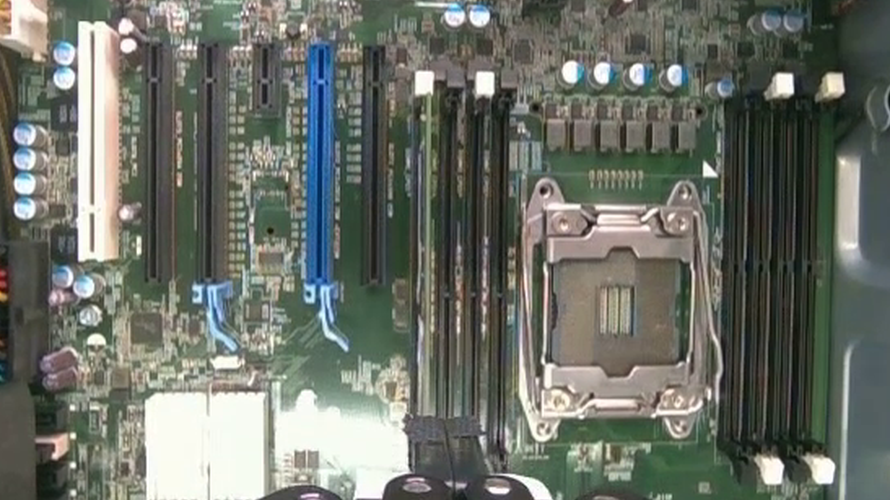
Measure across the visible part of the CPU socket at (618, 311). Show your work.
True span ≈ 8.2 cm
Edge pixels: (616, 205), (621, 416)
Span in the image = √((621 − 616)² + (416 − 205)²) = 211 px
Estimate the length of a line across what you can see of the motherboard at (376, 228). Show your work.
True span ≈ 31.8 cm
Edge pixels: (23, 232), (830, 224)
Span in the image = √((830 − 23)² + (232 − 224)²) = 807 px
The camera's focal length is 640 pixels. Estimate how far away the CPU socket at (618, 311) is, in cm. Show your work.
Depth = focal length × true span ÷ span in the image = 640 × 8.2 ÷ 211 = 24.9 cm
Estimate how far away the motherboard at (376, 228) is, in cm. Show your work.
Depth = focal length × true span ÷ span in the image = 640 × 31.8 ÷ 807 = 25.2 cm
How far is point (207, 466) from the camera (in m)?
0.24
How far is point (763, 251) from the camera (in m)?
0.25
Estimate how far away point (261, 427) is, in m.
0.24
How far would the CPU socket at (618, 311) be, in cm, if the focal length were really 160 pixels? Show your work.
Depth = focal length × true span ÷ span in the image = 160 × 8.2 ÷ 211 = 6.2 cm
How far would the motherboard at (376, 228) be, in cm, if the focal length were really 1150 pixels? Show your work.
Depth = focal length × true span ÷ span in the image = 1150 × 31.8 ÷ 807 = 45.3 cm
